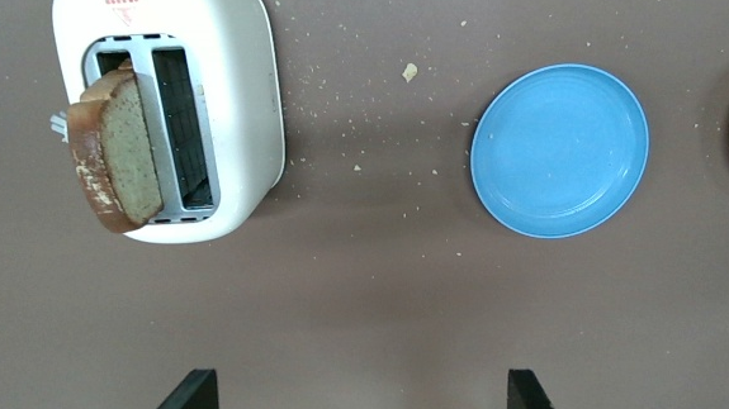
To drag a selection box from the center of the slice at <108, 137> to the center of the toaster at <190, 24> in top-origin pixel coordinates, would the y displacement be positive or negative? negative
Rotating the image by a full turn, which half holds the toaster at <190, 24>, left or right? left
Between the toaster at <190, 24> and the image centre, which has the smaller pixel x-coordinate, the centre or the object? the object
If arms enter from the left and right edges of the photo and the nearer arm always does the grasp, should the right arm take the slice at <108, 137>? no
